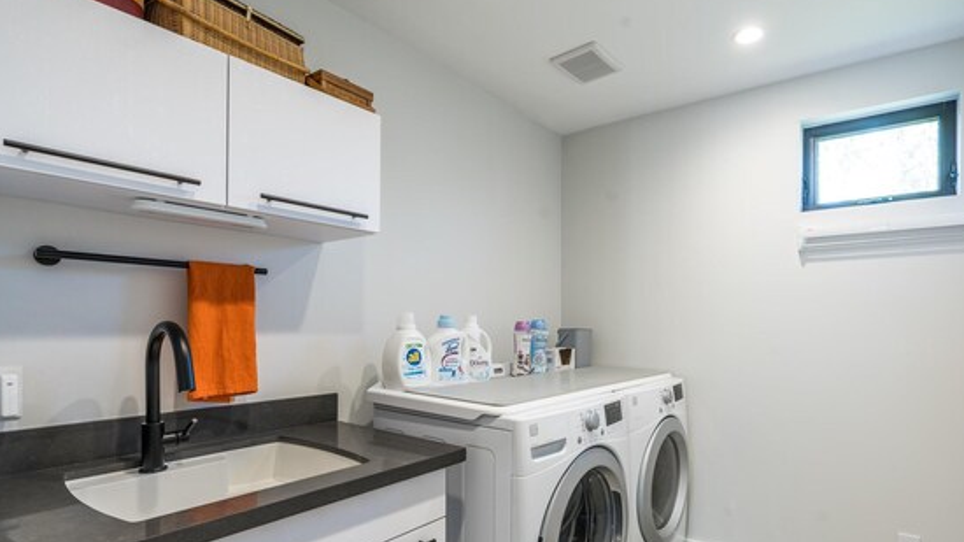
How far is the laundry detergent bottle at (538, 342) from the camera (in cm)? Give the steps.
Endpoints: (539, 318), (539, 373)
Actual size: about 26.2 cm
Size in the image = 373 - 318 = 55 px
Focal length: about 490 px
Depth = focal length * actual size / size in the image = 490 * 26.2 / 55 = 233.4 cm
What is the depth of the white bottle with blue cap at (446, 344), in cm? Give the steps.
Endpoints: (444, 314), (448, 381)
Actual size: about 26.4 cm
Size in the image = sqrt((448 - 444)^2 + (381 - 314)^2) = 67 px
Depth = focal length * actual size / size in the image = 490 * 26.4 / 67 = 193.1 cm
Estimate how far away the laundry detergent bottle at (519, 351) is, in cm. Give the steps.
Endpoints: (521, 320), (520, 375)
Actual size: about 26.1 cm
Size in the image = sqrt((521 - 520)^2 + (375 - 320)^2) = 55 px
Depth = focal length * actual size / size in the image = 490 * 26.1 / 55 = 232.5 cm
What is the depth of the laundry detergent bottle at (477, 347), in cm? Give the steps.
Endpoints: (474, 315), (478, 380)
Actual size: about 27.0 cm
Size in the image = sqrt((478 - 474)^2 + (380 - 315)^2) = 65 px
Depth = focal length * actual size / size in the image = 490 * 27.0 / 65 = 203.5 cm
